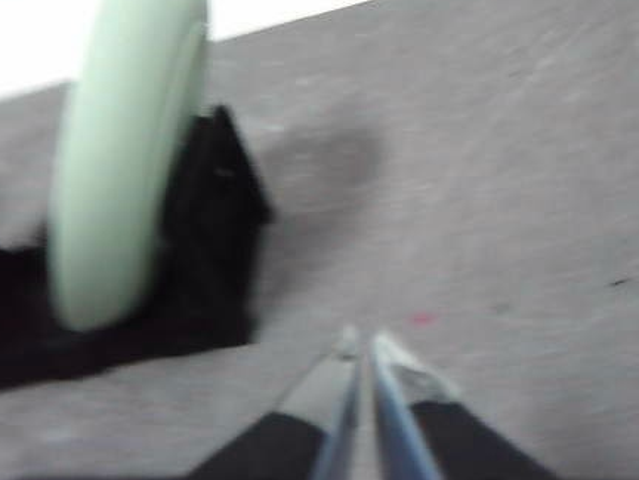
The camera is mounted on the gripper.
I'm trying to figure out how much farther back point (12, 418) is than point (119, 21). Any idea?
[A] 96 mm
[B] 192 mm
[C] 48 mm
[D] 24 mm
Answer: [A] 96 mm
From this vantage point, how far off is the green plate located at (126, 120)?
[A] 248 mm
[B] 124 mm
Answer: [A] 248 mm
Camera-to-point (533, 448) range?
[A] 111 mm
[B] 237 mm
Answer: [B] 237 mm
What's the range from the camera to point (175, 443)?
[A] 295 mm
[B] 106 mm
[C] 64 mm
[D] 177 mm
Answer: [A] 295 mm
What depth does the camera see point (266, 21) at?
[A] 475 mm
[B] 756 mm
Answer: [B] 756 mm
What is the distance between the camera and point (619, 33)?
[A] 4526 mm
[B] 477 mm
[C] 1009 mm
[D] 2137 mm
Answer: [B] 477 mm
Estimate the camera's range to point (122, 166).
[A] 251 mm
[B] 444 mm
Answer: [A] 251 mm
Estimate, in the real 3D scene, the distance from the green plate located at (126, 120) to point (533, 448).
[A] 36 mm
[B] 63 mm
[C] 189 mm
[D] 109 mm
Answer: [C] 189 mm
